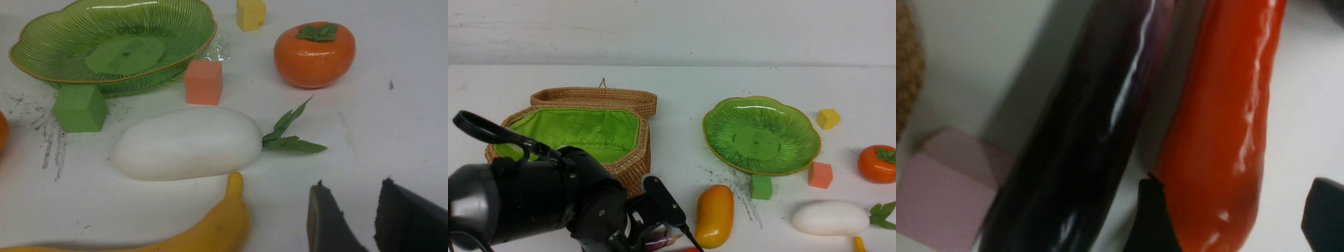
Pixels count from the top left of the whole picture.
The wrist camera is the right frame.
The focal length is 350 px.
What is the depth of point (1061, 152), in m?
0.123
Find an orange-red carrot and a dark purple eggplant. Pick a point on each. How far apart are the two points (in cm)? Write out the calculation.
Orange-red carrot: at (1227, 101), depth ≈ 11.9 cm
Dark purple eggplant: at (1096, 119), depth ≈ 12.1 cm
Difference across the image ≈ 4.5 cm
Depth difference = 12.1 - 11.9 = 0.2 cm
Distance = sqrt(difference across the image^2 + depth difference^2) = sqrt(4.5^2 + 0.2^2) = 4.5 cm
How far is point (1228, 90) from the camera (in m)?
0.119
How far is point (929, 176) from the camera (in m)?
0.127
